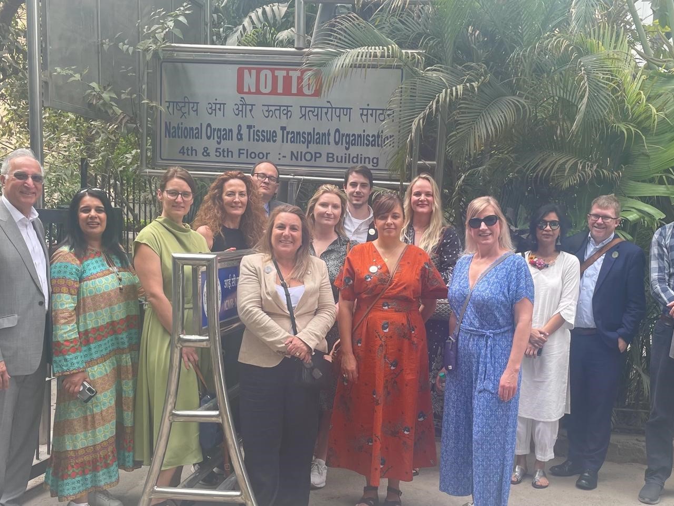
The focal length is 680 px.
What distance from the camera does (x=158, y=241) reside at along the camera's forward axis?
3769 millimetres

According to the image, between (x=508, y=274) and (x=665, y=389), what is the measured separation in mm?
1626

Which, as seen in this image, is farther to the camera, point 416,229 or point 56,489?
point 416,229

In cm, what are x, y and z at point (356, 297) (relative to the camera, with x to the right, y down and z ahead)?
(12, 27, 402)

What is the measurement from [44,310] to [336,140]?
9.04ft

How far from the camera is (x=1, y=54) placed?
344 inches

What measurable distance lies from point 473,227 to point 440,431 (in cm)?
220

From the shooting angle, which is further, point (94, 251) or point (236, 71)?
point (236, 71)

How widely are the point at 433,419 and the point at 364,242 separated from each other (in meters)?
1.44

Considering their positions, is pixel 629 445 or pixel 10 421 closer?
pixel 10 421

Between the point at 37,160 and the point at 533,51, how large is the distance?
3.46 m

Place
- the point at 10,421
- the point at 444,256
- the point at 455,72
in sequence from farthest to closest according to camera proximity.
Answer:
the point at 455,72 → the point at 444,256 → the point at 10,421

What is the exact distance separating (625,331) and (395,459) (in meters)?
1.81

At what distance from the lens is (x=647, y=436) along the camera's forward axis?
4.50 metres

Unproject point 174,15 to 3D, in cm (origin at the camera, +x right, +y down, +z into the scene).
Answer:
(-141, -206, 590)

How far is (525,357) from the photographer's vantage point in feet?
14.9

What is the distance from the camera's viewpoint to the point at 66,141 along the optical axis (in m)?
7.45

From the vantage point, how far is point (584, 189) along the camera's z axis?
5191 mm

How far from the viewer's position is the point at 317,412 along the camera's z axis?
154 inches

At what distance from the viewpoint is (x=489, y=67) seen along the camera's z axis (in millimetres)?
5278

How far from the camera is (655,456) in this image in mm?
4458

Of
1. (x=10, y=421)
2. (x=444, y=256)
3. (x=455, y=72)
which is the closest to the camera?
(x=10, y=421)

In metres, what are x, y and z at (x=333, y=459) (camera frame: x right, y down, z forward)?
(-0.02, 1.26, 4.13)
